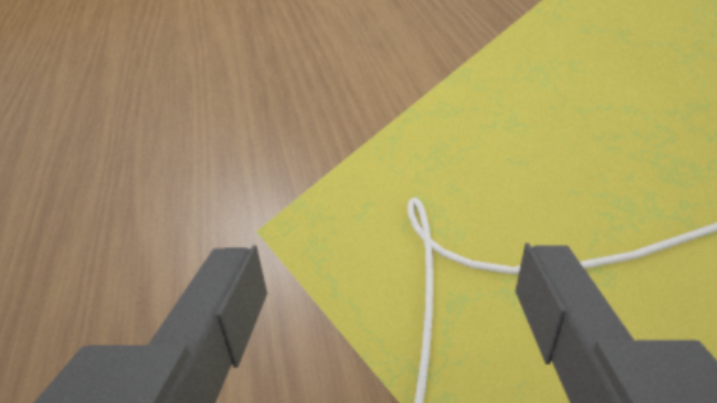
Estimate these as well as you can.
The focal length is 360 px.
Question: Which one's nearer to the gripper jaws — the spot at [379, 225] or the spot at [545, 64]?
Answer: spot at [379, 225]

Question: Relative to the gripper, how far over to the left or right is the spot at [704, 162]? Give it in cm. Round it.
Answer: right 20

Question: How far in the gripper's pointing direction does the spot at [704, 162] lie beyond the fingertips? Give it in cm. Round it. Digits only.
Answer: 11

